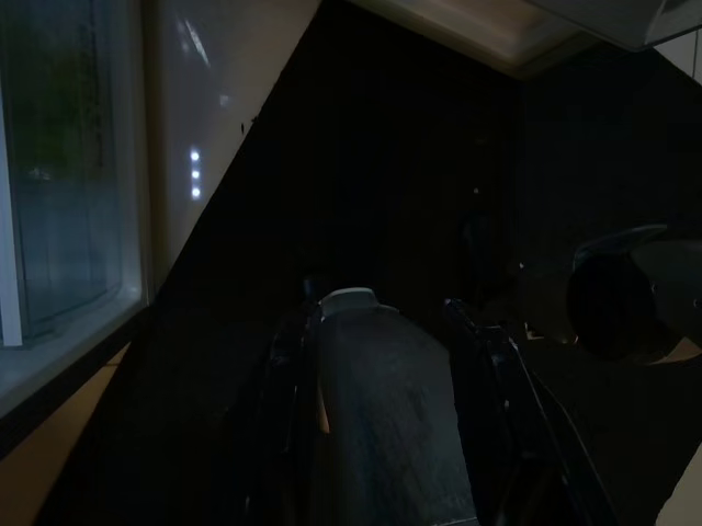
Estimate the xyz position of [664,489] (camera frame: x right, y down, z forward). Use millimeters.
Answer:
(583, 420, 814)

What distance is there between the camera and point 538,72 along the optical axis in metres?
0.64

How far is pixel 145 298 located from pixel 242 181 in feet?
0.64

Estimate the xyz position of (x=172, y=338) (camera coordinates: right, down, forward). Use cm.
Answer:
(-23.9, 9.6, 57.8)

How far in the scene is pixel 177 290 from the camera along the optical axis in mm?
571

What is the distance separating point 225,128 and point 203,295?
0.22 m

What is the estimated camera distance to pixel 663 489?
0.81 metres

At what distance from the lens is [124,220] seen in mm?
513

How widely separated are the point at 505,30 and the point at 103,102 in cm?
52.0

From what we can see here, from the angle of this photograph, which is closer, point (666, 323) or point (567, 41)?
point (666, 323)

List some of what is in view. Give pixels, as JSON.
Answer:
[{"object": "dark bottle", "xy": [378, 429]}]

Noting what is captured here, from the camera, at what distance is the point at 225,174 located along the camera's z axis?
0.58m

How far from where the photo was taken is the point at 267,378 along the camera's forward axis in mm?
77

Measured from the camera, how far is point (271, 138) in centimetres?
59.0

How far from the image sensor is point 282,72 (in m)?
0.59

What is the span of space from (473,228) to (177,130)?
0.42m

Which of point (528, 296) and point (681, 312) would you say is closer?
point (681, 312)

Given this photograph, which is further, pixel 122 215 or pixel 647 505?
pixel 647 505
